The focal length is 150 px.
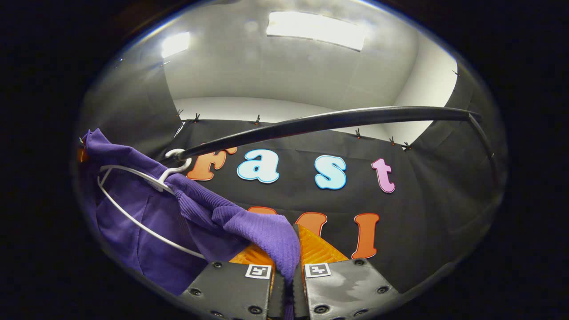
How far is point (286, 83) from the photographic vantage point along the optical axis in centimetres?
114.5

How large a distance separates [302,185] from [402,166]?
0.54m

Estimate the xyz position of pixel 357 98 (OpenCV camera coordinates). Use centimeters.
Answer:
(73.0, -75.8, 118.0)

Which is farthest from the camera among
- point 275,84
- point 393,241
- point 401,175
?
point 275,84

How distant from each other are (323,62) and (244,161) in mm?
1133

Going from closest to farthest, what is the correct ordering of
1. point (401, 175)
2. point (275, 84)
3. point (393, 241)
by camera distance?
point (393, 241)
point (401, 175)
point (275, 84)

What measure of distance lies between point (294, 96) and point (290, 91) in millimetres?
80

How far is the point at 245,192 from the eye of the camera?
0.43 meters

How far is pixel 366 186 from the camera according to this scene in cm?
46.9

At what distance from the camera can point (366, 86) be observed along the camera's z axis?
101.6cm

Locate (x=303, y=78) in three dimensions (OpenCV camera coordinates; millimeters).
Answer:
(166, -872, 1077)

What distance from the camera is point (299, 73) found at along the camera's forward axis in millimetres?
1022

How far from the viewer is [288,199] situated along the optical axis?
0.43m

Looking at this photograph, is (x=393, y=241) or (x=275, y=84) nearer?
(x=393, y=241)

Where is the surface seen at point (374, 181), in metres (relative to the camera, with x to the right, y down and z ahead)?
(0.351, 0.079, 0.482)

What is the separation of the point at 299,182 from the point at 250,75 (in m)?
1.22

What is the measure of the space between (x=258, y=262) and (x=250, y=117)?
107.4cm

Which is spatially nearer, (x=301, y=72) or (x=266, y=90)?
(x=301, y=72)

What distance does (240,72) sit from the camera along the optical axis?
1019mm

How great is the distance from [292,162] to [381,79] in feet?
4.28

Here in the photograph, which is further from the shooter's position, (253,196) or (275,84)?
(275,84)

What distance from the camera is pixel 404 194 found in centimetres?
44.5

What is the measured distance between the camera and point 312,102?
4.396 ft
